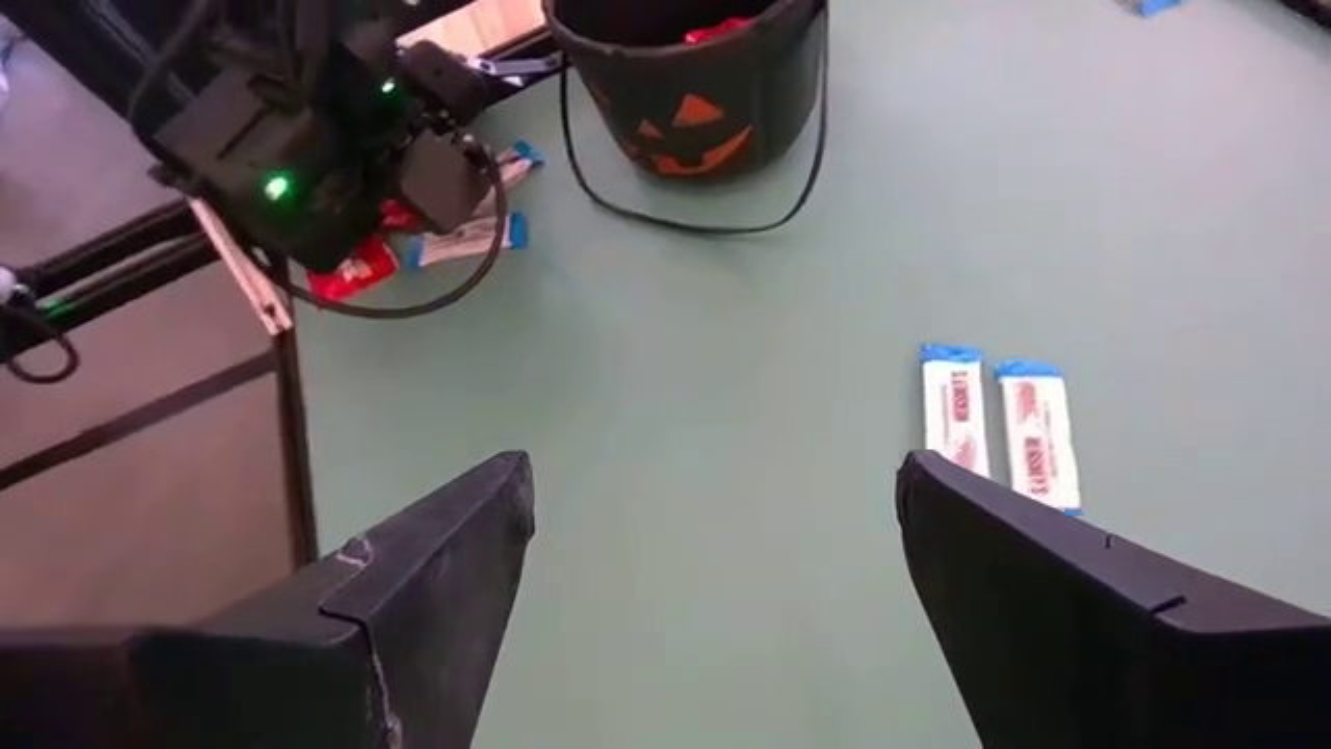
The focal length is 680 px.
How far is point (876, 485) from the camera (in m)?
0.367
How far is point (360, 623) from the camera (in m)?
0.058
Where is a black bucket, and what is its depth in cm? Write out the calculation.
Location: (703, 105)
Edge pixels: (589, 90), (816, 90)
Span in the image = 816 - 589 = 227 px
Actual span ≈ 14.3 cm
Distance = focal length × actual span / span in the image = 680 × 14.3 / 227 = 42.8 cm
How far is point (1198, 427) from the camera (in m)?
0.344
